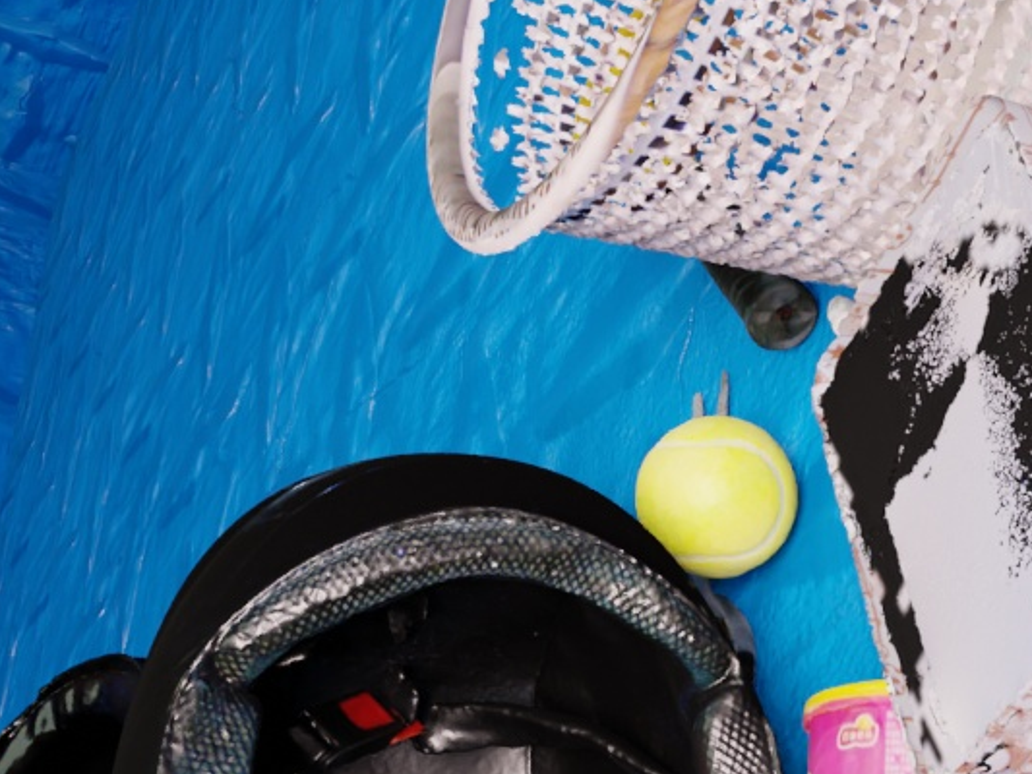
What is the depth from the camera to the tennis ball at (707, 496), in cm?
71.5
